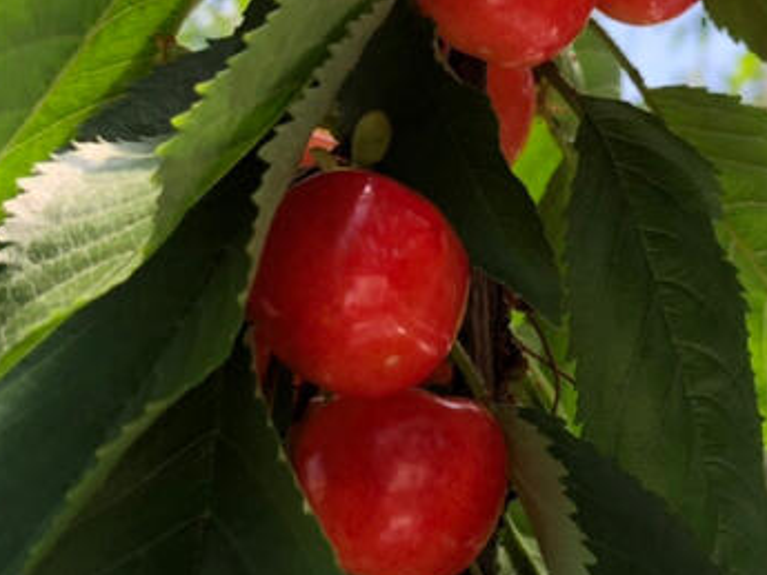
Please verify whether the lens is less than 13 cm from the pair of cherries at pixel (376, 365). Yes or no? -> No
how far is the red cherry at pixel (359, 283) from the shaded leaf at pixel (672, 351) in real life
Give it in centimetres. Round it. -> 5 cm
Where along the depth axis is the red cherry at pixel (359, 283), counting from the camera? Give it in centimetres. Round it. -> 26 cm
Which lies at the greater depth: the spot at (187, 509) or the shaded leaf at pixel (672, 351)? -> The shaded leaf at pixel (672, 351)
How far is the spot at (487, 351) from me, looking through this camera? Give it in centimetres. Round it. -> 31 cm
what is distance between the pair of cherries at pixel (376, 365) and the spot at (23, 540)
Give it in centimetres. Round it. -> 5 cm
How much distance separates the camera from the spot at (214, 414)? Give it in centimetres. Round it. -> 26 cm
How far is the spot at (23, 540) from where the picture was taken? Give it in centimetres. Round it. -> 23 cm
